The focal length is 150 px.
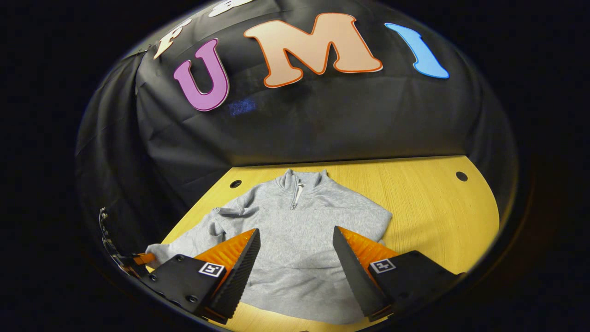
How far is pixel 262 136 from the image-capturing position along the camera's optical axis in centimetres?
54.3

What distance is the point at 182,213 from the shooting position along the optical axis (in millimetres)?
765

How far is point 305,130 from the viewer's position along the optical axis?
491 mm

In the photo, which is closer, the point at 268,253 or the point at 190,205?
the point at 268,253

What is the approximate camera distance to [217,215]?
1.225ft

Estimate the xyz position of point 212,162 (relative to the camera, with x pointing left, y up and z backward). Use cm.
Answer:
(43.0, 4.6, -68.4)

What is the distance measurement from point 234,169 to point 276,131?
0.384 meters

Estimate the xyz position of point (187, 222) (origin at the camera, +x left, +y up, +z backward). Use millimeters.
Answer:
(423, -232, -434)

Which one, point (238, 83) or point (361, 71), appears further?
point (238, 83)

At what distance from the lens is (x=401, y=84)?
0.952ft

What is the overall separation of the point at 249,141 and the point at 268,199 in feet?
0.920

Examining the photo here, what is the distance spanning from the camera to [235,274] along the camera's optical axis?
0.066 m

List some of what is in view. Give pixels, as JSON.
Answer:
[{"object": "yellow worktop", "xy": [438, 207]}]

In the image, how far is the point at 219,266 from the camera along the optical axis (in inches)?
2.54

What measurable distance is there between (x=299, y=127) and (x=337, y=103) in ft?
0.517

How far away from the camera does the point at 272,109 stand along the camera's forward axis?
463mm

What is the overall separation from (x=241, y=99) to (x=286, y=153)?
295 millimetres

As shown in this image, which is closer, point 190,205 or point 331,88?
point 331,88
